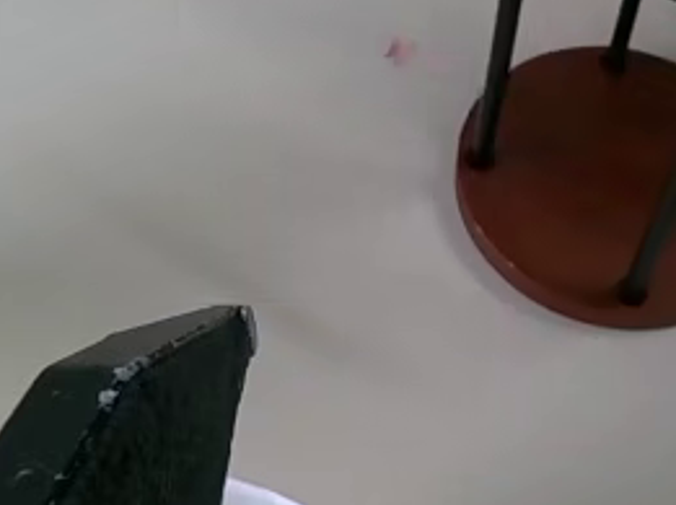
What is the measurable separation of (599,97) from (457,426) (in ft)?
0.396

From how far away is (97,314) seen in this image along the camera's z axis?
0.298m

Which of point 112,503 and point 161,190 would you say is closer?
point 112,503

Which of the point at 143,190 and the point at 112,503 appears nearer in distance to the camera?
the point at 112,503

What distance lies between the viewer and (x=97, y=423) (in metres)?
0.074

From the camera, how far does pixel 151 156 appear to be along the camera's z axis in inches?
12.78

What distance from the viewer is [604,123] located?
1.052 feet

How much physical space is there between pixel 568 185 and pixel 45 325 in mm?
155

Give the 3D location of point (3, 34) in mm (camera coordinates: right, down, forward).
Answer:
(-105, -70, 348)

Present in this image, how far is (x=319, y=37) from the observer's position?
0.349m

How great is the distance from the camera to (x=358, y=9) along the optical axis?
356 millimetres

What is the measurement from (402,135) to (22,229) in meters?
0.116

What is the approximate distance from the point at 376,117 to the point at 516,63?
0.175 feet

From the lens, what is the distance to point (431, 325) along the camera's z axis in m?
0.296

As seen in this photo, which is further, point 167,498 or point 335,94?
point 335,94

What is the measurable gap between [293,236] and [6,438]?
0.777 ft

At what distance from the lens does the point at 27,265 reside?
0.306m

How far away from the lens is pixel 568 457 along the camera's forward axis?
276mm

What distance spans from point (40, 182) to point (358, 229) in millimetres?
94

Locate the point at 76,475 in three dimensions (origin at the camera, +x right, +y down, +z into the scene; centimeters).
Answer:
(-1.7, 1.4, 6.9)

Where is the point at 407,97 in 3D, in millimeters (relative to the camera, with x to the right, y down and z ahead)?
(23, -51, 337)
